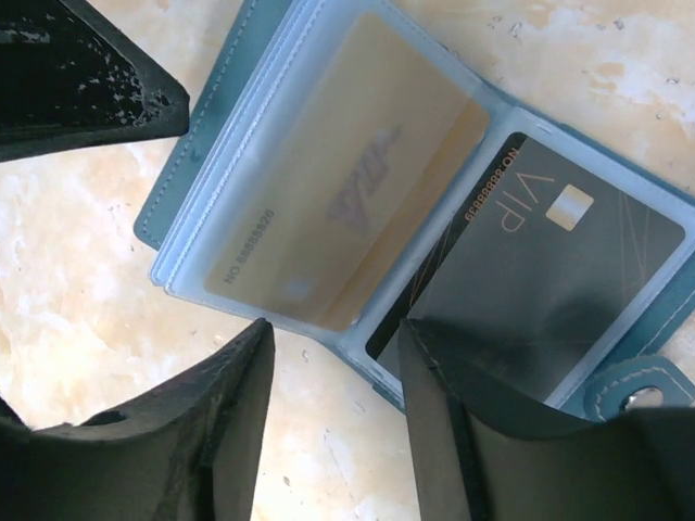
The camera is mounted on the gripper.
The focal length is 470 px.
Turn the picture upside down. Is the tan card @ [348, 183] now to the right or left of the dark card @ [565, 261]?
right

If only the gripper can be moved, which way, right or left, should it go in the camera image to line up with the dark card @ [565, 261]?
right

